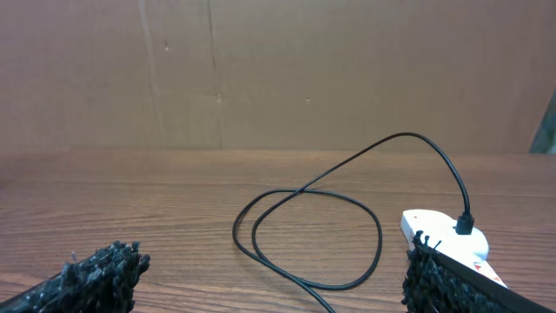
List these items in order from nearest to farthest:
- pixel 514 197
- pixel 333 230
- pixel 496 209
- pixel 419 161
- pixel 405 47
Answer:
pixel 333 230
pixel 496 209
pixel 514 197
pixel 405 47
pixel 419 161

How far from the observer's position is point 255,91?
60.3 centimetres

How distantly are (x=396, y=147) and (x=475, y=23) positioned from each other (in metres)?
0.27

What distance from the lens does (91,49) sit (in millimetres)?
595

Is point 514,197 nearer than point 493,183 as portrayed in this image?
Yes

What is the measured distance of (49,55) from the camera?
60.8 cm

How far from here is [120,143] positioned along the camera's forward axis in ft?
2.23

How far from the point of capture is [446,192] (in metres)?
0.47

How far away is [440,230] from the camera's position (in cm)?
30.0

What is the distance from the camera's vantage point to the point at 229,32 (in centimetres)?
56.0

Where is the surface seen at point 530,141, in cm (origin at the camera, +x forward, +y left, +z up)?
(59.2, -54.1, 3.0)

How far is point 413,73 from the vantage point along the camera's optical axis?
55.9 centimetres

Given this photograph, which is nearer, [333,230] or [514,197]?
[333,230]

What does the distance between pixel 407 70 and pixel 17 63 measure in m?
0.84

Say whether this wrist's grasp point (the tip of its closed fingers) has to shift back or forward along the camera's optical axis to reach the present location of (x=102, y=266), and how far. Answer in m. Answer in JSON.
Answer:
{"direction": "back", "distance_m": 0.019}

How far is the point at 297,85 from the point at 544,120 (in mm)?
510

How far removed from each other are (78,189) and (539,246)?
2.326 ft

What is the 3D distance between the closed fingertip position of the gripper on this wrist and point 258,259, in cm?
25.8

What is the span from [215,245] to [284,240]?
0.09 meters

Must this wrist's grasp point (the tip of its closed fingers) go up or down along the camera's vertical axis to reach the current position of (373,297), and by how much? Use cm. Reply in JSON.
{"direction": "down", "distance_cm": 11.4}

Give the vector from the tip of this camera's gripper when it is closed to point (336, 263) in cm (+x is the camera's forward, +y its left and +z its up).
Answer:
(24.1, -7.3, -9.5)

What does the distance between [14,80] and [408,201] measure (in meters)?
0.87

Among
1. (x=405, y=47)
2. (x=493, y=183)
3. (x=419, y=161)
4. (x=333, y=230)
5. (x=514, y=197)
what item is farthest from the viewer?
(x=419, y=161)

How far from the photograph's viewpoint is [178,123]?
25.46 inches

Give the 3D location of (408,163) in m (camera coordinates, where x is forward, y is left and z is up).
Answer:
(0.565, -0.268, -0.017)

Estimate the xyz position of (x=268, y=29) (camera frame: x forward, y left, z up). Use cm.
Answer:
(55.1, 1.5, 24.7)
